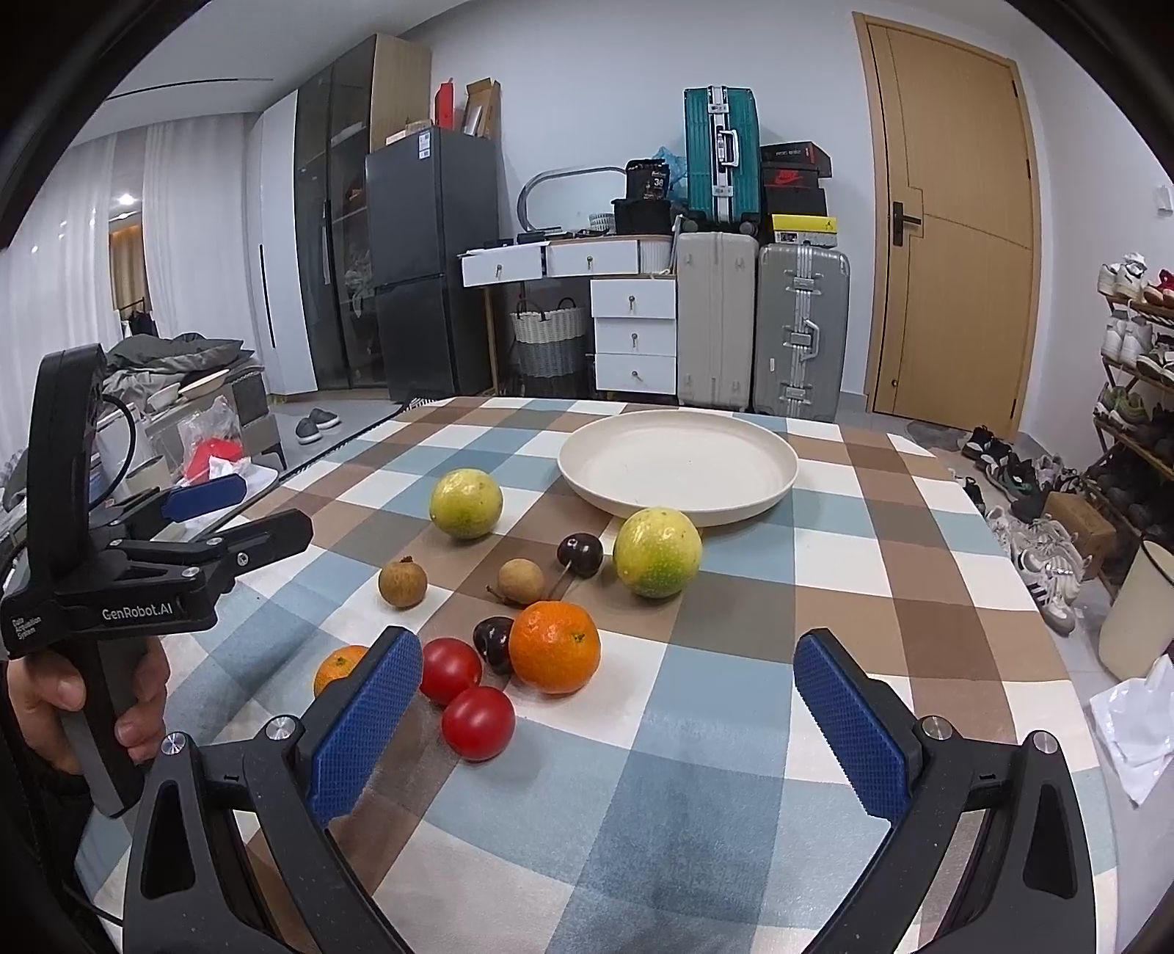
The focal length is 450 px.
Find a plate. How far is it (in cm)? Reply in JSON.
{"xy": [719, 468], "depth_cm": 38.4}
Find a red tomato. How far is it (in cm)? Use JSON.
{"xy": [478, 720], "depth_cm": 15.9}
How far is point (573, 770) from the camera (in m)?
0.161
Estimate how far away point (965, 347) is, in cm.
157.0
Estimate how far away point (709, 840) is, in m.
0.130
